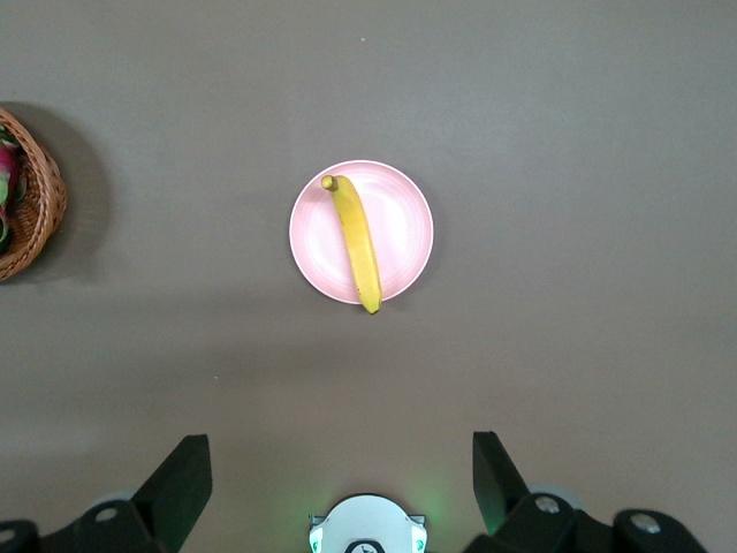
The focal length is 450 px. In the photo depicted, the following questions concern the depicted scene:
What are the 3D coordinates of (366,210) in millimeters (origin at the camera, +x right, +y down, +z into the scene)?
(-6, -94, 618)

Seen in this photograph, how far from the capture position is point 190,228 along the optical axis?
63.4 centimetres

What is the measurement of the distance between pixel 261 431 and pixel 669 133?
2.375 ft

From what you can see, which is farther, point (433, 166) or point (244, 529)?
point (244, 529)

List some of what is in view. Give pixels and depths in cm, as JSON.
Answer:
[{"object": "pink plate", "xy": [402, 230], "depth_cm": 62.0}, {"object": "banana", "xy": [355, 242], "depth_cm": 58.8}]

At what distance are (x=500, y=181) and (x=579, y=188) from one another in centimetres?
11.0

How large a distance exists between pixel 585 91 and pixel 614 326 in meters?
0.332

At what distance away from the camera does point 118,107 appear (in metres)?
0.605

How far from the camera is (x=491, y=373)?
664mm

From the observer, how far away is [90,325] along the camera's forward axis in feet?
2.176

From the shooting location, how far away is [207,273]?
645 mm

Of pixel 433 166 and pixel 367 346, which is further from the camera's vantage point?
pixel 367 346

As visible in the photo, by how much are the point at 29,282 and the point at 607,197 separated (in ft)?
2.764

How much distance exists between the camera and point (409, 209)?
0.613m

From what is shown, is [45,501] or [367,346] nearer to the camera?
[367,346]

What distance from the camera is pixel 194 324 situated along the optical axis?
2.165ft

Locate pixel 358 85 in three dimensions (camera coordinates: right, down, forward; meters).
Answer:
(-0.017, -0.257, 0.594)

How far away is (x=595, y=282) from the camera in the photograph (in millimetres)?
635
